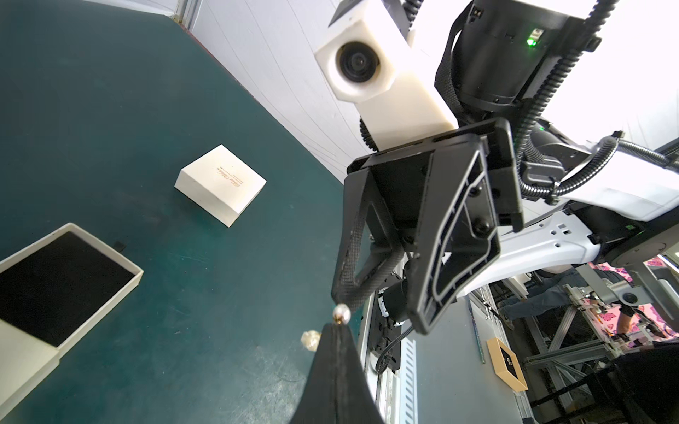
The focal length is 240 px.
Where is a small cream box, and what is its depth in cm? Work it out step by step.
Position in the image: (218, 181)
Opposite edges: (199, 205), (238, 158)
Apparent span = √((238 − 199)² + (205 − 158)²) = 61 px
Real span ≈ 9.4 cm
Distance = focal length × real span / apparent span = 240 × 9.4 / 61 = 37.0 cm
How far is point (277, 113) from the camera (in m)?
0.66
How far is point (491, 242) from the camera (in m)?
0.14
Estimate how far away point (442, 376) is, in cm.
46.9
